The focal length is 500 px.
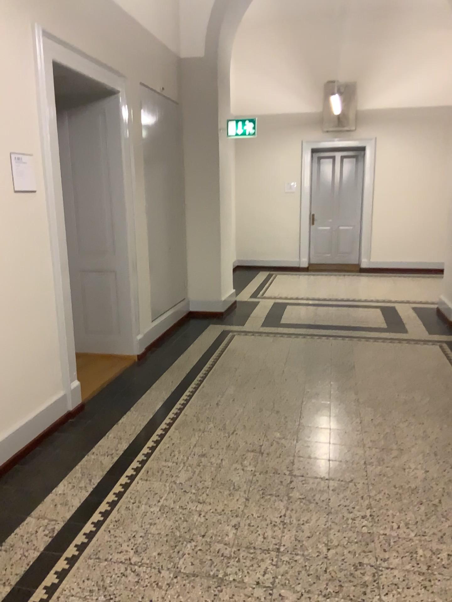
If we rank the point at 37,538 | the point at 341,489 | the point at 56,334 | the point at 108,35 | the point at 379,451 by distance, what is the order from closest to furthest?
1. the point at 37,538
2. the point at 341,489
3. the point at 379,451
4. the point at 56,334
5. the point at 108,35

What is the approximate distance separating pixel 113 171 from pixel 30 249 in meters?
1.52

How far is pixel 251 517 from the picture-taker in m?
2.34

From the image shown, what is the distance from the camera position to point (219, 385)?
3955 millimetres

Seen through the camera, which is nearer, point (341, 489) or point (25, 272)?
point (341, 489)

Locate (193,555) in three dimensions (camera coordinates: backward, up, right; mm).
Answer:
(-2115, -1106, -136)

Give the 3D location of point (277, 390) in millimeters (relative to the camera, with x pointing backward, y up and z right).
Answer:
(-3865, -745, 409)

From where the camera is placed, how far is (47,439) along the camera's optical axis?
309 cm

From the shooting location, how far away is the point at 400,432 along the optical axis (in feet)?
10.4

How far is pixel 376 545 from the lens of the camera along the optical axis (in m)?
2.16

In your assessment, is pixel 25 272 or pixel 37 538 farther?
pixel 25 272

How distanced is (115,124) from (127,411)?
7.83 ft

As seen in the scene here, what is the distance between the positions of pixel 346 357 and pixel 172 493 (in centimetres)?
252

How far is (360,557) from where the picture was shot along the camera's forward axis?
2.09 metres

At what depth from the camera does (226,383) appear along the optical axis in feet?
13.1

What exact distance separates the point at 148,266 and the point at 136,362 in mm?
978

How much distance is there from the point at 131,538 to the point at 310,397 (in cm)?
188

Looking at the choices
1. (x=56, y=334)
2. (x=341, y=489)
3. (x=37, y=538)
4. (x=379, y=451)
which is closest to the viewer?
(x=37, y=538)

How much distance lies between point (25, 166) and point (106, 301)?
1831 mm

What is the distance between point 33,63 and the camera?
2.90 metres

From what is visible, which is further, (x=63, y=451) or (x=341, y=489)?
(x=63, y=451)

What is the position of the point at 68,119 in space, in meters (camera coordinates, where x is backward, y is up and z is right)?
(-4.29, 1.50, -1.35)

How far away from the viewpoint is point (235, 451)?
9.69ft
